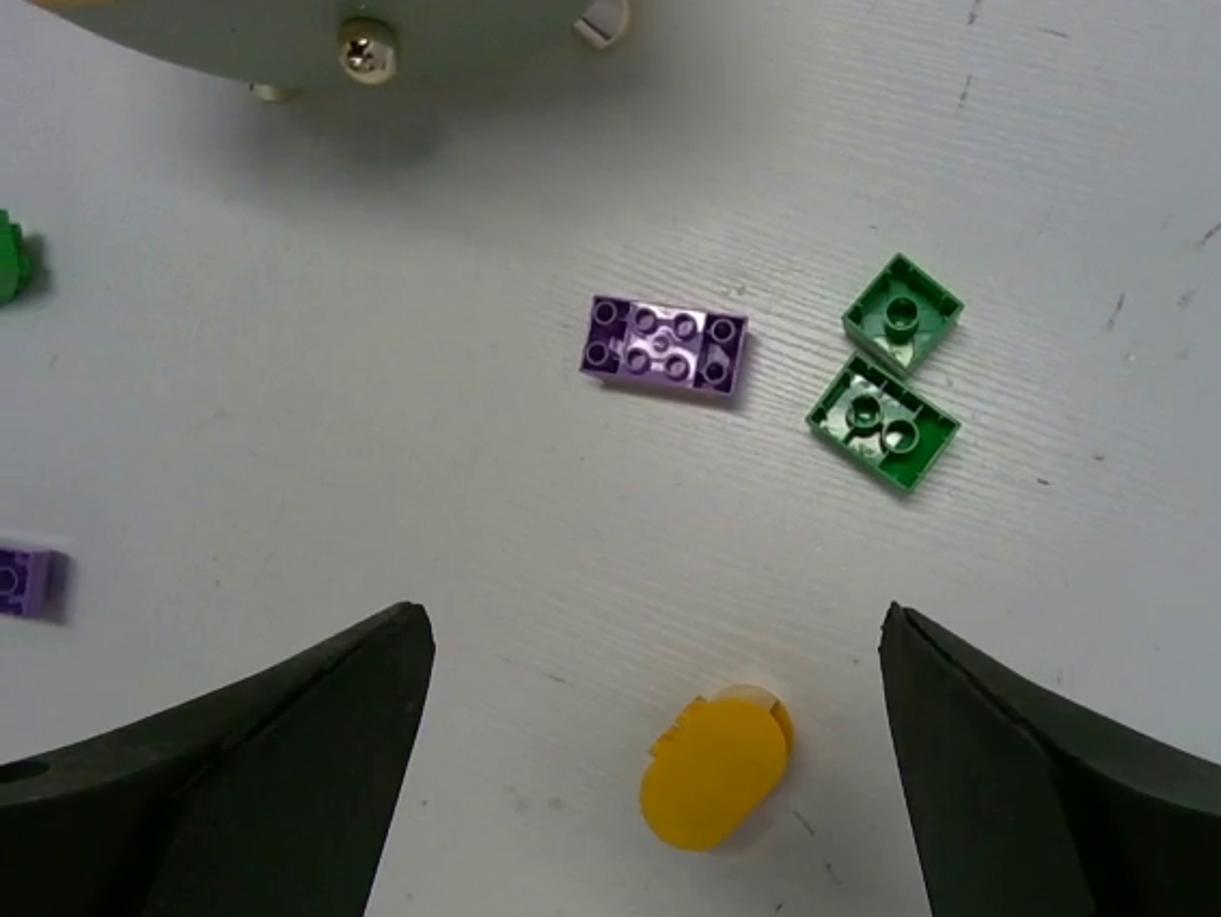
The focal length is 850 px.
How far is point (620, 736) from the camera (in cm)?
35.1
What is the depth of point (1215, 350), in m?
0.309
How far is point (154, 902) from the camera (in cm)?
7.3
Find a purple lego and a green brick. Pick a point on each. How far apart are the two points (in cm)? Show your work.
Purple lego: pixel (643, 344), depth ≈ 33.3 cm
Green brick: pixel (870, 415), depth ≈ 32.0 cm
Offset across the image ≈ 9.1 cm
Depth offset = 33.3 - 32.0 = 1.3 cm
Straight-line distance = √(offset across the image² + depth offset²) = √(9.1² + 1.3²) = 9.2 cm
